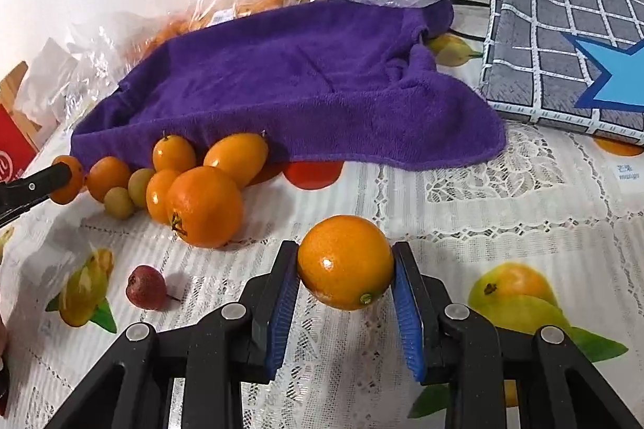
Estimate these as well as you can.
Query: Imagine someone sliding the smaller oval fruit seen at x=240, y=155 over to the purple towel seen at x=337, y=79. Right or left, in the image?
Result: Right.
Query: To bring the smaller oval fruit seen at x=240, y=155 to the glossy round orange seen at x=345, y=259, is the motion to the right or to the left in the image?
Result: Right.
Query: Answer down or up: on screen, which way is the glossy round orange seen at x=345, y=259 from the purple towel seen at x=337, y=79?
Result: Down.
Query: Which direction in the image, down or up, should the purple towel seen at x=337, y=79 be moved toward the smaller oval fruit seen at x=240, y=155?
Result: Down.
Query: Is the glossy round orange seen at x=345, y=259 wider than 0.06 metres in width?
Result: No.
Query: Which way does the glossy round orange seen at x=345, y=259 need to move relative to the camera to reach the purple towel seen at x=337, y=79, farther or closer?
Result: Farther.
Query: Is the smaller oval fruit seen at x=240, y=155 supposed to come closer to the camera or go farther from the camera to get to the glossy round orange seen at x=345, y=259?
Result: Closer.
